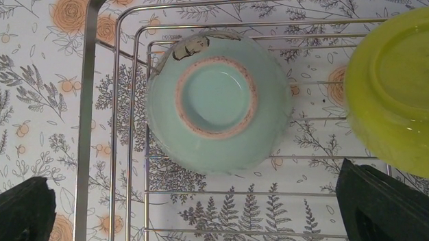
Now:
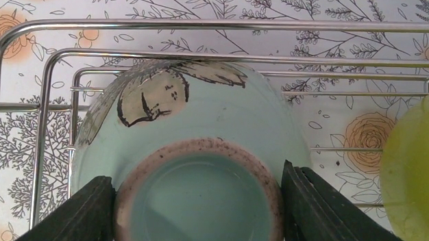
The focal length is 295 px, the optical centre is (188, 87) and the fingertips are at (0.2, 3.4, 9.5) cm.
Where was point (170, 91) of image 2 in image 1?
[200, 43]
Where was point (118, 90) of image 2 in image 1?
[172, 49]
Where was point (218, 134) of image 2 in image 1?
[222, 55]
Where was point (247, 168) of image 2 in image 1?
[237, 69]
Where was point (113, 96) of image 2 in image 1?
[170, 52]
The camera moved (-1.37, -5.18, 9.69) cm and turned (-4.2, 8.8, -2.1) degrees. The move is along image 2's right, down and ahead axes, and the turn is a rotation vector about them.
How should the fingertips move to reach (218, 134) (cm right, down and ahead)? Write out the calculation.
Same point in image 1: (222, 55)
Lens distortion: small
With the camera's turn undone = (222, 55) rotated by (4.2, -8.8, 2.1) degrees = (178, 34)
Shift in y = 34 - 134 = -100 px
Pixels from centre = 34 - 87 = -53 px
Depth = (focal length * move down - pixels from centre * move ahead) / shift = (295 * (-5.18) - (-53) * 9.69) / (-100) = (-1528.1 - (-513.57)) / (-100) = -1014.53 / (-100) = 10.1 cm
Right of the camera = (x - centre x) * depth / focal length = (218 - 188) * 10.1 / 295 = 1.0 cm
Down from the camera = (y - centre y) * depth / focal length = (134 - 87) * 10.1 / 295 = 1.6 cm
From the fingertips = (right, down, depth) - fingertips = (1.0, 1.6, 10.1) - (0.2, 3.4, 9.5) = (0.8, -1.8, 0.6) cm
If I closed now, would that point be between the fingertips? maybe
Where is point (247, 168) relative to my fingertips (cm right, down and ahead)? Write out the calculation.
Same point in image 1: (237, 69)
Lens distortion: small
With the camera's turn undone = (237, 69) rotated by (4.2, -8.8, 2.1) degrees = (192, 48)
Shift in y = 48 - 168 = -120 px
Pixels from centre = 48 - 87 = -39 px
Depth = (focal length * move down - pixels from centre * move ahead) / shift = (295 * (-5.18) - (-39) * 9.69) / (-120) = (-1528.1 - (-377.91)) / (-120) = -1150.19 / (-120) = 9.6 cm
Right of the camera = (x - centre x) * depth / focal length = (247 - 188) * 9.6 / 295 = 1.9 cm
Down from the camera = (y - centre y) * depth / focal length = (168 - 87) * 9.6 / 295 = 2.6 cm
From the fingertips = (right, down, depth) - fingertips = (1.9, 2.6, 9.6) - (0.2, 3.4, 9.5) = (1.7, -0.8, 0.1) cm
If I closed now, would that point be between the fingertips? yes
